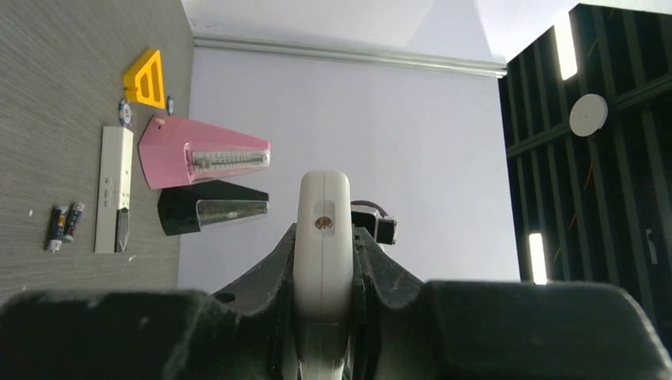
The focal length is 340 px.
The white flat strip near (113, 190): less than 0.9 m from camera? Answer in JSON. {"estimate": true}
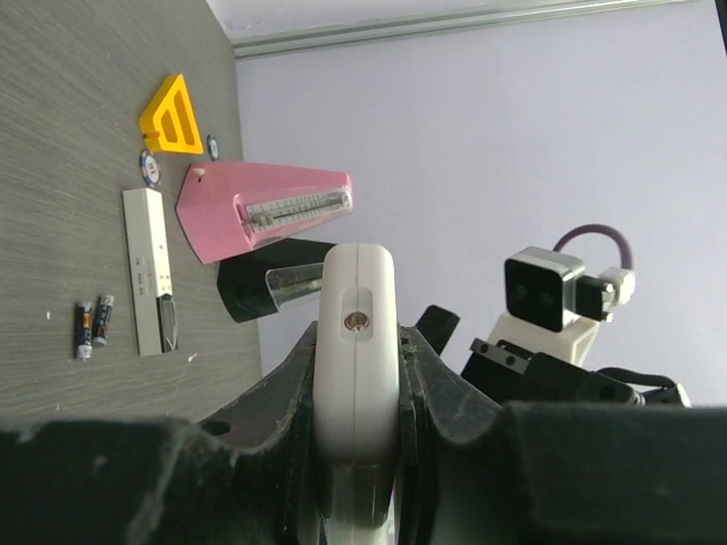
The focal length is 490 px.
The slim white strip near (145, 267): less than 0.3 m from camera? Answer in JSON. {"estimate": false}
